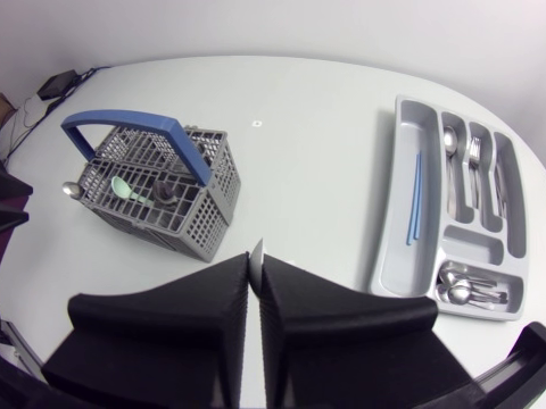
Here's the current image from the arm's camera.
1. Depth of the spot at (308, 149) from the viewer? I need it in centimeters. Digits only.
44.3
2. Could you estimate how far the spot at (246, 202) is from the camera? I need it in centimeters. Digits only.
40.5
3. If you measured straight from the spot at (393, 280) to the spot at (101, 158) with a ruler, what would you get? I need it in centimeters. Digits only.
46.1
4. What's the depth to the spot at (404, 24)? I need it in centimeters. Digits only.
43.0
